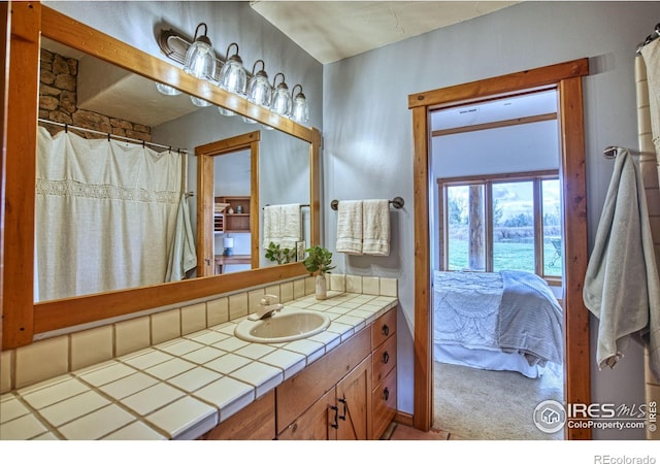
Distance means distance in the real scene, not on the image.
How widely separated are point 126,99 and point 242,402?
3.67ft

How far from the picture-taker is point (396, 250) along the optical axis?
1.85m

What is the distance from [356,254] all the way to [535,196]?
3701 millimetres

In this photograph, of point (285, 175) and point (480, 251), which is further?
point (480, 251)

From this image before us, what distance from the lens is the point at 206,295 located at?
4.25 feet

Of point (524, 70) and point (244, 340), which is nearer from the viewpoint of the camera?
point (244, 340)

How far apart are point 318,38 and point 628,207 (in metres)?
1.83

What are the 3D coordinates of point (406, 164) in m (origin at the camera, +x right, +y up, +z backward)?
(0.48, 0.42, -1.81)

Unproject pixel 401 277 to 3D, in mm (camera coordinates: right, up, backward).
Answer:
(451, -289, -1834)

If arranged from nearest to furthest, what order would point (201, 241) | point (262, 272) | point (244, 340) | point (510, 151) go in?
1. point (244, 340)
2. point (201, 241)
3. point (262, 272)
4. point (510, 151)

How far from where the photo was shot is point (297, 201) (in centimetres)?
194

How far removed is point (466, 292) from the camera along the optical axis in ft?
8.87

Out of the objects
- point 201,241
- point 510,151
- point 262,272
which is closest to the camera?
point 201,241

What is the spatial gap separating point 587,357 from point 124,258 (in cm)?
205

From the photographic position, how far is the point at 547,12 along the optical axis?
1478mm

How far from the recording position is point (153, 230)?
46.6 inches

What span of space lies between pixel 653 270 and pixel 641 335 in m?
0.28

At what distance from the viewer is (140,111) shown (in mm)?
1118

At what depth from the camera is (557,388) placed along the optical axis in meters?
2.27

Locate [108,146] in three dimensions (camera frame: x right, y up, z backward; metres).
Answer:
(-0.79, 0.31, -1.05)

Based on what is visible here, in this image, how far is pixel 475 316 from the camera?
2.56 m

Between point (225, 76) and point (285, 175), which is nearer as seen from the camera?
point (225, 76)

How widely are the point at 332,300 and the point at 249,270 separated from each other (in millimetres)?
544
